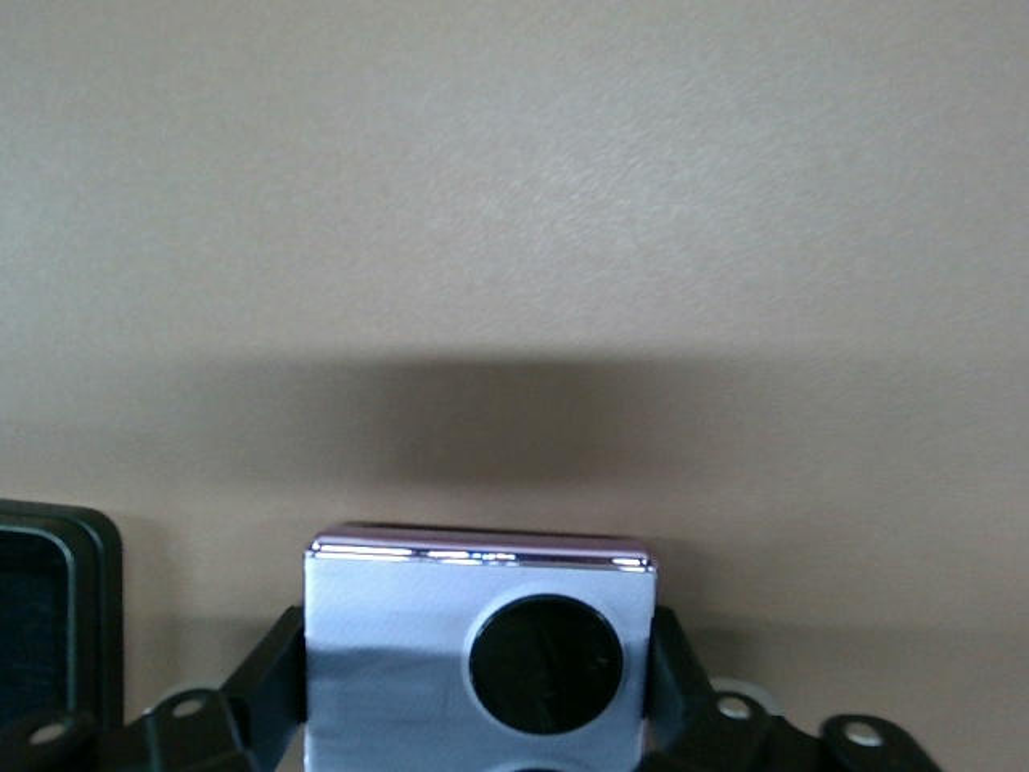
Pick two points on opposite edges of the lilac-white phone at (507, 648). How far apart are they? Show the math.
Real size ≈ 7.2 cm
Edge pixels: (307, 648), (647, 648)
Size in pixels = 647 - 307 = 340 px
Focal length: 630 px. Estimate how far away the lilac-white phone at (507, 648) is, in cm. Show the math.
Distance from the camera = focal length × real size / size in pixels = 630 × 7.2 / 340 = 13.3 cm
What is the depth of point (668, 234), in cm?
13.3
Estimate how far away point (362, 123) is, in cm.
13.4
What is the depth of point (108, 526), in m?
0.15
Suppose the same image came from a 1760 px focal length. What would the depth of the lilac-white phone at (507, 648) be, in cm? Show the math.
Distance from the camera = focal length × real size / size in pixels = 1760 × 7.2 / 340 = 37.3 cm
